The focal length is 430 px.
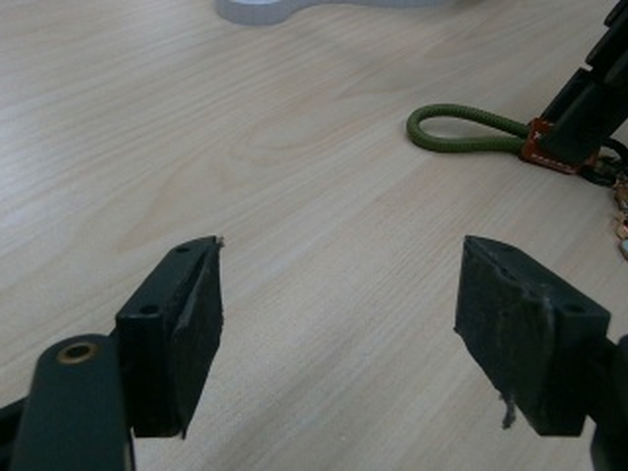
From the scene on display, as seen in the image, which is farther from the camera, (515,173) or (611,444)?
(515,173)

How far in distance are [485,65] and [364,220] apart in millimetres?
180

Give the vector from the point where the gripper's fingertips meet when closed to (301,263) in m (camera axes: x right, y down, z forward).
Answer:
(-0.013, 0.005, 0.071)

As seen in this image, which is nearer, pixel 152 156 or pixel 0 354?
pixel 0 354

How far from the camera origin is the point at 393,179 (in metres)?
0.222

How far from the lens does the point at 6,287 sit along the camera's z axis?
163mm

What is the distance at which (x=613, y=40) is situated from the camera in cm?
21.2

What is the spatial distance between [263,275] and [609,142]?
0.217 m

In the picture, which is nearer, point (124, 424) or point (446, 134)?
point (124, 424)

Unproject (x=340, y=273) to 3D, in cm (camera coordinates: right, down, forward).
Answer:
(1.1, 1.6, 18.3)

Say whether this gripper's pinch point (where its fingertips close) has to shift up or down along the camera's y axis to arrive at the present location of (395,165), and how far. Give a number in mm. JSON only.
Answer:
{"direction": "up", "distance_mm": 45}

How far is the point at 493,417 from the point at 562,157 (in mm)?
152

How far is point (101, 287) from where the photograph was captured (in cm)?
16.7

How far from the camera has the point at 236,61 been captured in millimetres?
276

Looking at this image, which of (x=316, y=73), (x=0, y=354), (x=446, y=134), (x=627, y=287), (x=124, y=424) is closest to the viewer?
(x=124, y=424)

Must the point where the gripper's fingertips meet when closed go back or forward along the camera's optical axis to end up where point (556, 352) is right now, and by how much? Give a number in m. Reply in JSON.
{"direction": "back", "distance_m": 0.044}

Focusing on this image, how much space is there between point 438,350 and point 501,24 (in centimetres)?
29.9

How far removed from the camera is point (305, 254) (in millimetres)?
188

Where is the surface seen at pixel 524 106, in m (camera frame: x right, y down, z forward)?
(0.136, -0.083, 0.275)

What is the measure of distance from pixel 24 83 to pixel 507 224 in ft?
0.911

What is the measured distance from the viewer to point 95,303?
0.163m

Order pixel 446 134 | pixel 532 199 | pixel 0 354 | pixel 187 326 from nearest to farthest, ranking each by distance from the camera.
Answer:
pixel 187 326 → pixel 0 354 → pixel 532 199 → pixel 446 134

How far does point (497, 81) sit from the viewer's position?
292mm

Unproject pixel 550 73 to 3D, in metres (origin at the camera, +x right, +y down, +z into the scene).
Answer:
(0.168, -0.116, 0.305)

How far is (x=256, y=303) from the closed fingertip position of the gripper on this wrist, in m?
0.067

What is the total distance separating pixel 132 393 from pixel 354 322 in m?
0.110

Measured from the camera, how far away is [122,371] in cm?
6.8
